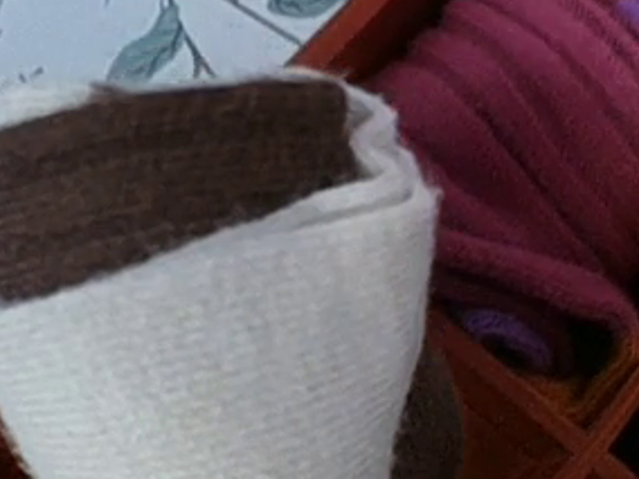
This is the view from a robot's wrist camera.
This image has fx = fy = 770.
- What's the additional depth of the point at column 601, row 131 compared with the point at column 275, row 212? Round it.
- 6 centimeters.
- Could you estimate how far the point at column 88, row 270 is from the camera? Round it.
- 6 centimeters.
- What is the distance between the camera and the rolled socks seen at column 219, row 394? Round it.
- 6 centimeters.
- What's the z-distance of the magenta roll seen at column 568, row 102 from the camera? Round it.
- 13 centimeters.
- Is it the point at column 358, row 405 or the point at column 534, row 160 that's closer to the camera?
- The point at column 358, row 405.
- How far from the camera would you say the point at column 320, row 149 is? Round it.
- 7 centimeters.
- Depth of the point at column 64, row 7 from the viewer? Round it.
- 22 centimeters.
